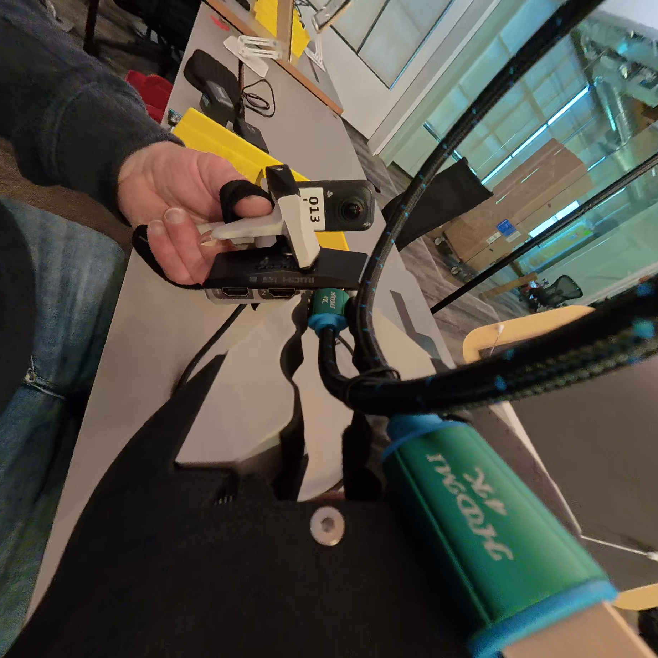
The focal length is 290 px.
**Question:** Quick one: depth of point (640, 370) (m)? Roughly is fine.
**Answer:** 0.4 m

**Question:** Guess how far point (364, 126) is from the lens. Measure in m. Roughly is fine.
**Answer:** 4.8 m

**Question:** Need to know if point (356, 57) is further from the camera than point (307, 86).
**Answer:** yep

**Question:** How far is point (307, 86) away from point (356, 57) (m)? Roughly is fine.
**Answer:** 3.7 m

